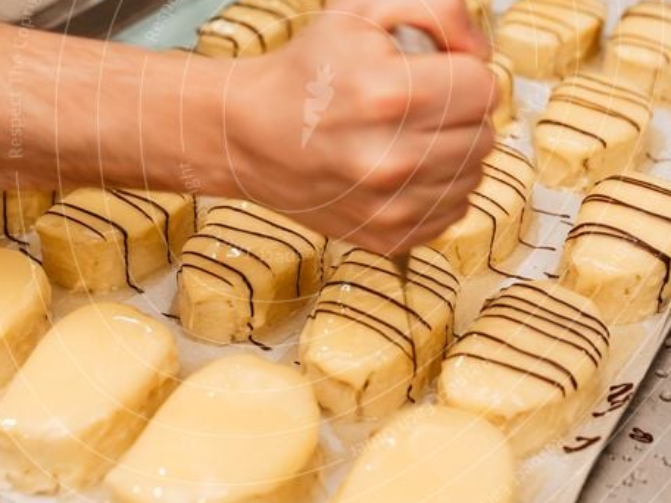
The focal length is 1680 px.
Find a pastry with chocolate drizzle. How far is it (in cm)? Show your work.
Pixel: (529, 362)
Edges: (478, 414), (587, 300)
Size in the image = sqrt((587 - 478)^2 + (414 - 300)^2) = 158 px
Real size: about 6.0 cm
Depth = focal length * real size / size in the image = 1680 * 6.0 / 158 = 63.8 cm
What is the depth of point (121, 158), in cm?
59.6
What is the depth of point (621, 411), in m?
0.645
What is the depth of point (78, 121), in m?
0.600
